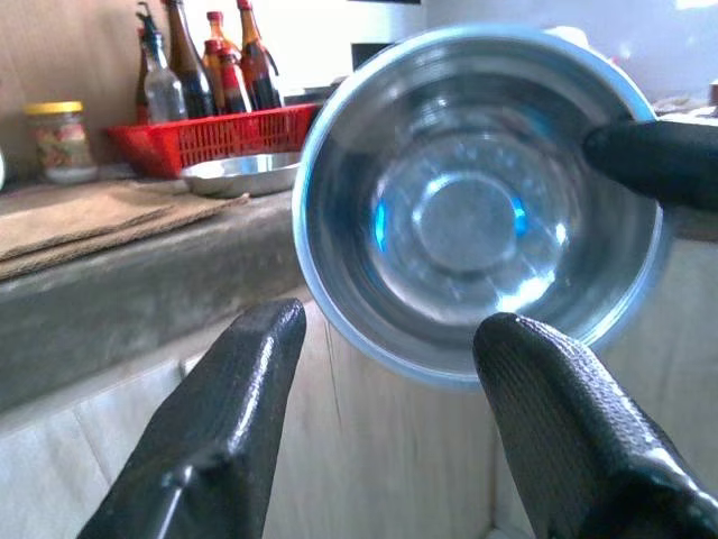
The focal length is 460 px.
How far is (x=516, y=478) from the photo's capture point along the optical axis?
0.084 m

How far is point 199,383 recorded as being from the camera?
0.067m

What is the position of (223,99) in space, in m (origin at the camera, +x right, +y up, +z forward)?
(-0.224, 0.279, 0.746)

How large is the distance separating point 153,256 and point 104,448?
0.509 ft

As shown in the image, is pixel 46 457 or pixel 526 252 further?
pixel 46 457

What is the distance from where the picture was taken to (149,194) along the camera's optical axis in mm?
536

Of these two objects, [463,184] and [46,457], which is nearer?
[463,184]

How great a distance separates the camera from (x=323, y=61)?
1.076 metres

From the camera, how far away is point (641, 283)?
175mm

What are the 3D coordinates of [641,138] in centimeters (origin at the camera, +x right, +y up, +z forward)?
(10.3, 4.8, 16.5)

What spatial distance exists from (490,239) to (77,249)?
29.3 centimetres

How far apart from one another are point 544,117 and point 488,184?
3.5 centimetres

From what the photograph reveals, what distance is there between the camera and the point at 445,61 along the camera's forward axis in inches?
7.18

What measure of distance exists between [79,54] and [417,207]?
0.789m

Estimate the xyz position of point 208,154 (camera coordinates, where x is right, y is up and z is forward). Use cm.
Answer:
(-23.5, 17.8, 70.2)

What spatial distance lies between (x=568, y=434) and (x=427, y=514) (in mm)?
802

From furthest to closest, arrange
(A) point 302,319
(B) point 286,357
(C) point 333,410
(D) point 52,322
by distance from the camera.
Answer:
(C) point 333,410
(D) point 52,322
(A) point 302,319
(B) point 286,357

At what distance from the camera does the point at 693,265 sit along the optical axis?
0.524m

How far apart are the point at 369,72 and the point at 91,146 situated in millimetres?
775

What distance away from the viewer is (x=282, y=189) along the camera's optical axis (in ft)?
1.665

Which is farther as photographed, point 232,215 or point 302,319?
point 232,215

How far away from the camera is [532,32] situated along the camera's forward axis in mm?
175

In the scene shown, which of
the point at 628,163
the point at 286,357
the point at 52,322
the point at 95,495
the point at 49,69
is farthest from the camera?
the point at 49,69
